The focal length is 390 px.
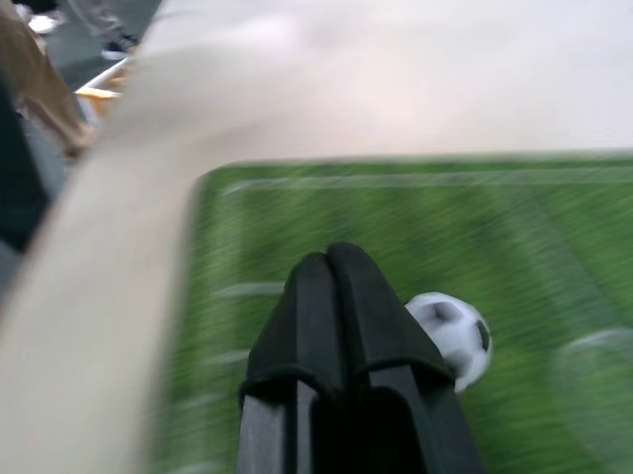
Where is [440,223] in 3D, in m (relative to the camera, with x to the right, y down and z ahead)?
(0.043, -0.004, 0.130)

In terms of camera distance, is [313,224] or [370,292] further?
[313,224]

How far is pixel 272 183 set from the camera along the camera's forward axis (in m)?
0.14

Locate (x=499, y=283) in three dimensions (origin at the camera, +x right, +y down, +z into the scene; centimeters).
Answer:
(5.6, 1.4, 11.6)

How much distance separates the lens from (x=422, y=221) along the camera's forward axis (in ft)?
0.43

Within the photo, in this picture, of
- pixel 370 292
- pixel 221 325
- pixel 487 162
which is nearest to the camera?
pixel 370 292

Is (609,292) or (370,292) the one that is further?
(609,292)

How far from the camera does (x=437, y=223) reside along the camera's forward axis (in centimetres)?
13.0

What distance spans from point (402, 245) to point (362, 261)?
0.05 m

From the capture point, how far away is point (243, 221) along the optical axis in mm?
130

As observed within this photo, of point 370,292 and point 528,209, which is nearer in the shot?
point 370,292

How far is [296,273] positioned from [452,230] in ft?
0.23

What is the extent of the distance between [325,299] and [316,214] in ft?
0.22

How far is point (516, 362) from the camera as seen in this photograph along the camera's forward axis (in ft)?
0.34

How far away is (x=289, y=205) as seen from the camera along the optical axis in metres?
0.14

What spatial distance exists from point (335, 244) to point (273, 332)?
2.9 centimetres

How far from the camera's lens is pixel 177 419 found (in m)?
0.09

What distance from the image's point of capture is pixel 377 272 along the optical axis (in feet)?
0.26

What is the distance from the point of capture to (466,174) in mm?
146

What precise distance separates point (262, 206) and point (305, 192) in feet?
0.05

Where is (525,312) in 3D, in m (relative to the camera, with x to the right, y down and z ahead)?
(0.061, 0.022, 0.111)

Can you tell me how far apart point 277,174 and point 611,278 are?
11.3 centimetres

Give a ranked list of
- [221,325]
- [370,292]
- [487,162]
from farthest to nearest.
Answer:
[487,162]
[221,325]
[370,292]
